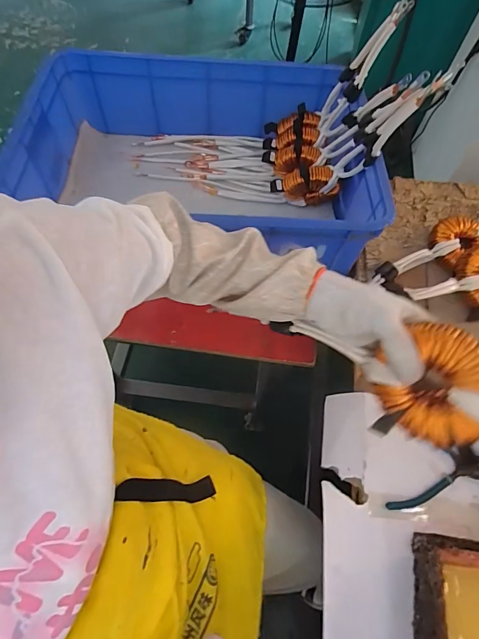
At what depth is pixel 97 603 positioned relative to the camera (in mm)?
389

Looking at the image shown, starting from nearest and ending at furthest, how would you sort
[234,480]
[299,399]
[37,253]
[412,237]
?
[37,253], [234,480], [412,237], [299,399]

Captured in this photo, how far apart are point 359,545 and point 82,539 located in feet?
1.19

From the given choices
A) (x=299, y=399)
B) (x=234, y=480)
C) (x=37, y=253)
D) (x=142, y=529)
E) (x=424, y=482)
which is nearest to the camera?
(x=37, y=253)

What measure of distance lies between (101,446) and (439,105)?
1700 mm

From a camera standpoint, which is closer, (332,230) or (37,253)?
(37,253)

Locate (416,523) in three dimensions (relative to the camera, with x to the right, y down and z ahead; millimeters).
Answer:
(221, 244, 507)

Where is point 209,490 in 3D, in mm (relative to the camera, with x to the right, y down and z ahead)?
(-37, 211, 527)

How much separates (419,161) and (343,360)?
0.97m

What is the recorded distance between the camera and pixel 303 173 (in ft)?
2.34

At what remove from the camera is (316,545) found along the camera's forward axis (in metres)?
0.63

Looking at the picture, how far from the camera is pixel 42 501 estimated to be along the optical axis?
235 mm

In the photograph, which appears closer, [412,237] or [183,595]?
[183,595]

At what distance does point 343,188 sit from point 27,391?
26.53 inches

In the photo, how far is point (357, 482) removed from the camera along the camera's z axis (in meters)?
0.53

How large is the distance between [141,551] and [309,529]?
0.29 meters

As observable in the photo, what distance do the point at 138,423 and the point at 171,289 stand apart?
206mm

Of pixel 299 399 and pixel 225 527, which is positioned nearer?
pixel 225 527

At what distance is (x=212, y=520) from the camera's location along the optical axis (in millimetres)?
530

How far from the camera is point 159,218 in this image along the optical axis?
1.247 ft

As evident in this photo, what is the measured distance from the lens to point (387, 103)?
0.59 metres

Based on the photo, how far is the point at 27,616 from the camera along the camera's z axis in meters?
0.25

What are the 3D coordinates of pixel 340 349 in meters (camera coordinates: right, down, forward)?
(0.111, 0.027, 0.420)
